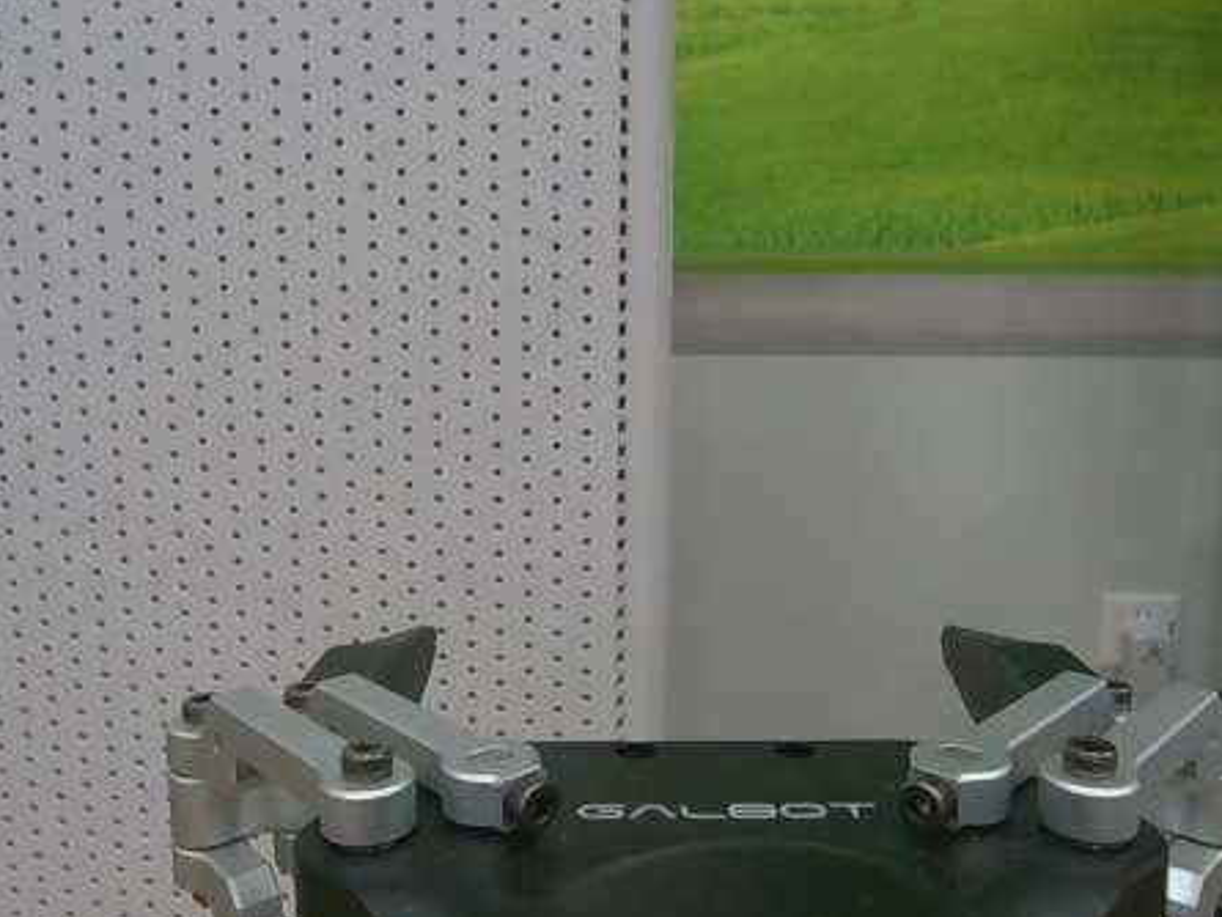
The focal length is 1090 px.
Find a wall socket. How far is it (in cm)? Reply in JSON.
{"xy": [1140, 619], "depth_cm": 115.2}
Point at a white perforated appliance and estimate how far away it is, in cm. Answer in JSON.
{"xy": [212, 130], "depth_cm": 58.5}
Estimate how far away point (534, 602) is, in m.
0.629
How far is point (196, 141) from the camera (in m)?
0.586
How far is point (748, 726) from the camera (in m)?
1.200
